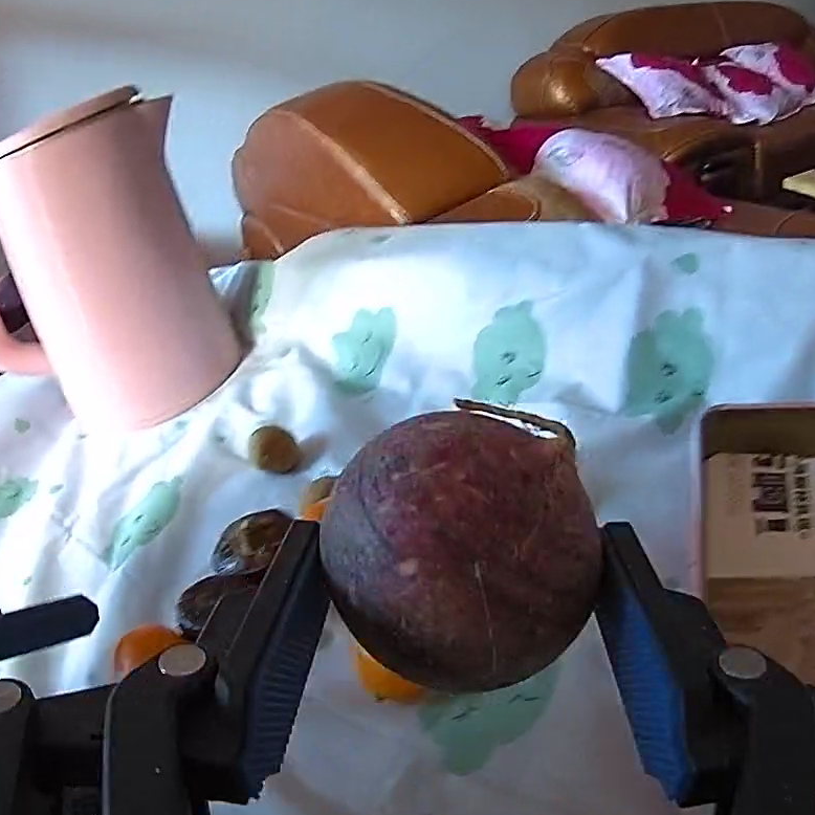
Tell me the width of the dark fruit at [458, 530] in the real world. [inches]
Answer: Something like 1.8 inches.
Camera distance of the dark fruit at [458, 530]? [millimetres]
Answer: Roughly 93 millimetres from the viewpoint.
